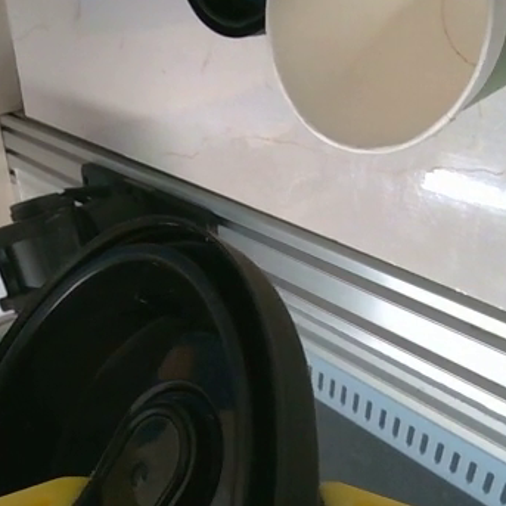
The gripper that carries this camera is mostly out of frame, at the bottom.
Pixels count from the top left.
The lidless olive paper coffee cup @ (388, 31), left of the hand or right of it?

Right, I think.

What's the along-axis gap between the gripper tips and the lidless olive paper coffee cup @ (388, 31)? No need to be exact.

Something like 0.21 m.

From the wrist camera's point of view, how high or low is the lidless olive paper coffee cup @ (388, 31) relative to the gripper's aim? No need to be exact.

Go 0.06 m up.

